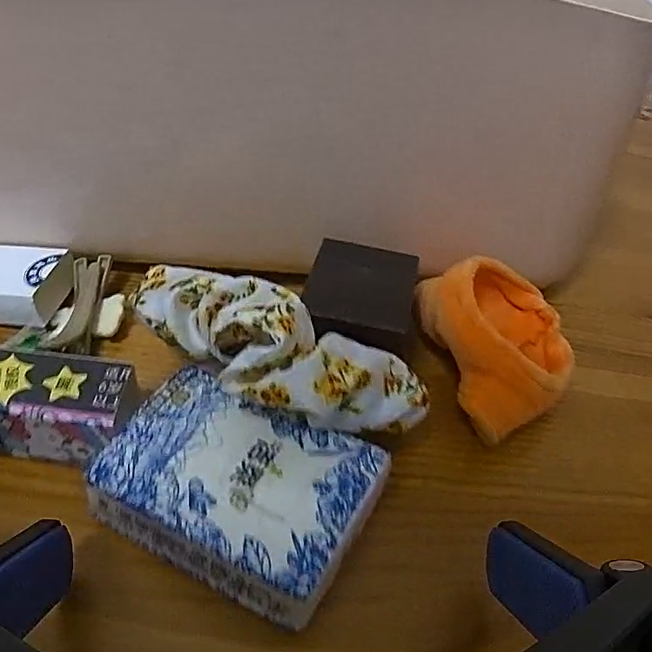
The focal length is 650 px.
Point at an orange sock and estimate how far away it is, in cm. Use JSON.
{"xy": [502, 349], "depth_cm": 18.0}
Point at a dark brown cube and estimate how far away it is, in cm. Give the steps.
Position in the image: (363, 292)
Edges: (306, 280), (416, 309)
Apparent span = sqrt((416 - 306)^2 + (309 - 280)^2) = 114 px
Physical span ≈ 3.4 cm
Depth = focal length * physical span / apparent span = 650 * 3.4 / 114 = 19.4 cm
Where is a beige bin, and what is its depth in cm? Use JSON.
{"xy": [241, 114], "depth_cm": 18.1}
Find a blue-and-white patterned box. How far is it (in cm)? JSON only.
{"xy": [241, 488], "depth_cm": 15.0}
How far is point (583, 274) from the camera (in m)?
0.260
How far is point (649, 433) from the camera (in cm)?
19.8
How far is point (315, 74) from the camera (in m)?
0.170
